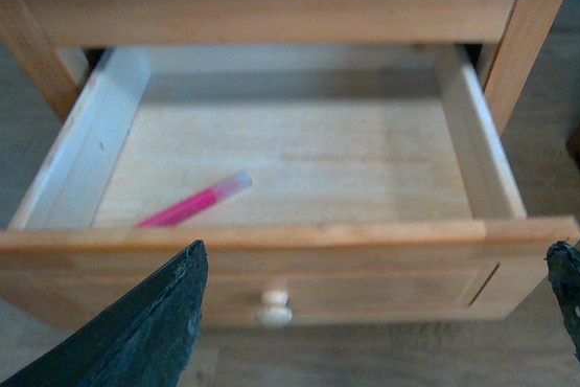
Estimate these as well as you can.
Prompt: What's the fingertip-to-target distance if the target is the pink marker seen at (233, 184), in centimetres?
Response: About 29.3 cm from the pink marker seen at (233, 184).

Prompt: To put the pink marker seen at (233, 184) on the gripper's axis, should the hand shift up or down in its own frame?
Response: To aim directly at the pink marker seen at (233, 184), the end effector must shift, in its own frame, down.

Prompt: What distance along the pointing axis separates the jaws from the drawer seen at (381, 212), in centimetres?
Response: 21.8 cm forward.

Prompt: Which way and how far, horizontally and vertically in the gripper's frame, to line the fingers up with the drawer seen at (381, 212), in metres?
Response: To line the gripper up with the drawer seen at (381, 212) in its own frame, it should move 0.033 m to the right and 0.156 m down.

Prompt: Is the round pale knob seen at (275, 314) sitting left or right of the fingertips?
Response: Left.

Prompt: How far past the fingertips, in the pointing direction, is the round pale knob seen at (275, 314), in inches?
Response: 4.2 in along the approach axis.

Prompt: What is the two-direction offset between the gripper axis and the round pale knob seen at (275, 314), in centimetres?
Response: The in-plane displacement from the gripper axis to the round pale knob seen at (275, 314) amounts to 4.7 cm to the left and 15.3 cm down.

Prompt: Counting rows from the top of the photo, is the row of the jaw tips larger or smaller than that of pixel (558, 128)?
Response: The row number is larger for the jaw tips.

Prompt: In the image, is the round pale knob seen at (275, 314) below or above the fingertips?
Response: The round pale knob seen at (275, 314) appears below the fingertips in the image.

